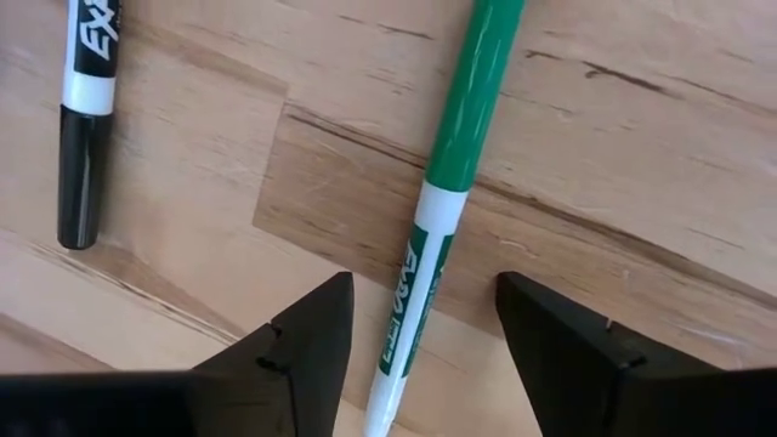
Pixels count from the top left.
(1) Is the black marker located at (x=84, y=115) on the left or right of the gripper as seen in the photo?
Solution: left
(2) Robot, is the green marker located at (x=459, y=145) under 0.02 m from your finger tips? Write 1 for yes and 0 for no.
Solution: 0
